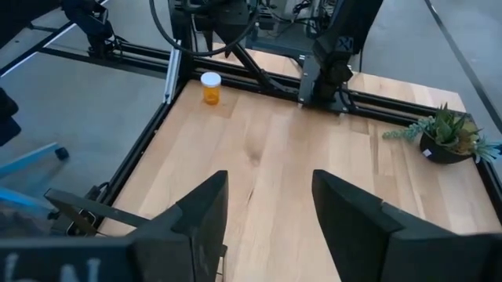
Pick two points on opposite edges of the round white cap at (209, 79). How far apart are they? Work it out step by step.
Physical size ≈ 4.5 cm
Opposite edges: (201, 79), (220, 79)
Apparent size = 220 - 201 = 19 px
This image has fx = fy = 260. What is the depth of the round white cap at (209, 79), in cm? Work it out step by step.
Depth = focal length · physical size / apparent size = 260 · 4.5 / 19 = 61.6 cm
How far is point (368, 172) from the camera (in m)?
0.543
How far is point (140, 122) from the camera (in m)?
1.627
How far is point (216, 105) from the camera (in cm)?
63.3
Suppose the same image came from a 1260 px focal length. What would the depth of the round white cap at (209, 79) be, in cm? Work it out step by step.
Depth = focal length · physical size / apparent size = 1260 · 4.5 / 19 = 298.4 cm
